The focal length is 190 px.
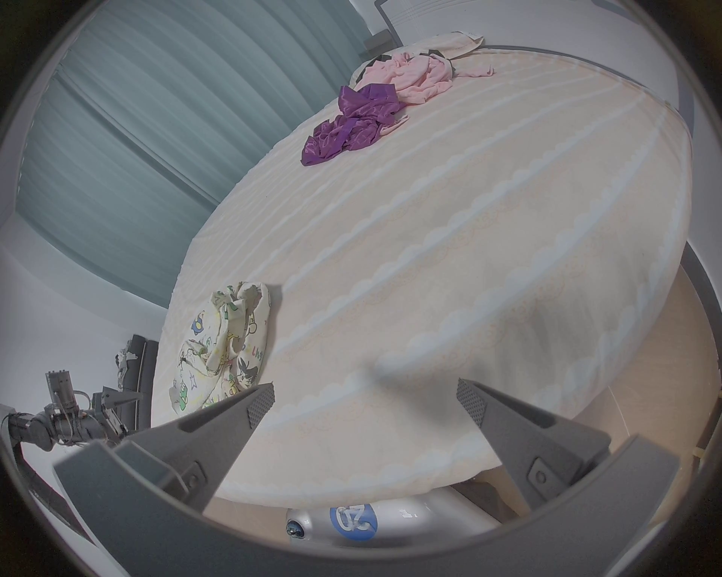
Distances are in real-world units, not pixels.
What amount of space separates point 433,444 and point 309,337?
142 millimetres

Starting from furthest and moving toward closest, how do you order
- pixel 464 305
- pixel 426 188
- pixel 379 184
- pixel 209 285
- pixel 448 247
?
1. pixel 209 285
2. pixel 379 184
3. pixel 426 188
4. pixel 448 247
5. pixel 464 305

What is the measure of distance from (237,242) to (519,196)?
55.6 cm

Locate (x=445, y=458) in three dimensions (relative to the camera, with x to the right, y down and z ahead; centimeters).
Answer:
(5.5, 10.9, 9.5)

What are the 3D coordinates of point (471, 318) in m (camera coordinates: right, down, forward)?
(0.078, 0.020, 0.124)

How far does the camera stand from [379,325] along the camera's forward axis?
0.520 feet

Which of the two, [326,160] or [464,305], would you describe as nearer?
[464,305]

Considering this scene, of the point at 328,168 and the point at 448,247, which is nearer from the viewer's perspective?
the point at 448,247

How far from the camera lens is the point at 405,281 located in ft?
0.537

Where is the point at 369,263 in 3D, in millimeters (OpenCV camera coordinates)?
(9, -26, 193)

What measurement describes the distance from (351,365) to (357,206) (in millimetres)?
193

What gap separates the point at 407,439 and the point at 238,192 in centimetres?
112.4

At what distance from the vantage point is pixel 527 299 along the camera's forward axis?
0.356 ft

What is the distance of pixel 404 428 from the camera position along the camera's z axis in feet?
0.378

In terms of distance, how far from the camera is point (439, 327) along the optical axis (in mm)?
133

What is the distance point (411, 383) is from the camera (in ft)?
0.415

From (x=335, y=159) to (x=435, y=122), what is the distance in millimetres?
206

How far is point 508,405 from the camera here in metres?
0.055

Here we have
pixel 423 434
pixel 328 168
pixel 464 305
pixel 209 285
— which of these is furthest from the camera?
pixel 209 285

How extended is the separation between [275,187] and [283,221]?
0.755 ft

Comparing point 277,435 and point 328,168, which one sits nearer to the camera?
point 277,435

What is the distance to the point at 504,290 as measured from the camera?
11.9 centimetres

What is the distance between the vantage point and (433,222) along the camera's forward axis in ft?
0.574
